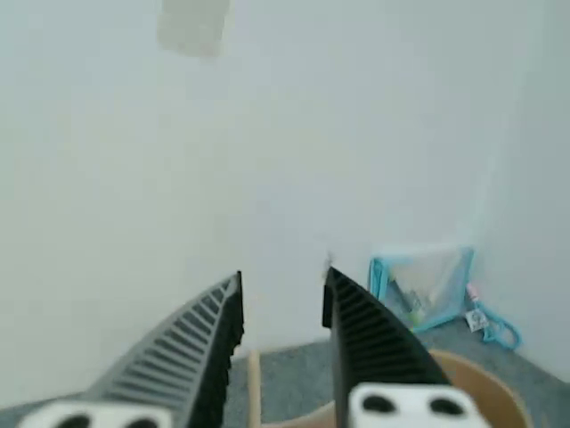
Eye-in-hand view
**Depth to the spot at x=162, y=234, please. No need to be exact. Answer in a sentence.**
It's about 38 centimetres away.

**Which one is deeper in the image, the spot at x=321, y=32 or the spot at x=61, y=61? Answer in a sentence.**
The spot at x=321, y=32 sits farther back.

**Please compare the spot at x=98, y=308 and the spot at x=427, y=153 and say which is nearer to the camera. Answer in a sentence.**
The spot at x=98, y=308 is closest.

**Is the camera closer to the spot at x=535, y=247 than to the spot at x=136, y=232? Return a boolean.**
False

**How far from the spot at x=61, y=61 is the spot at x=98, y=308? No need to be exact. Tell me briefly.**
21 centimetres

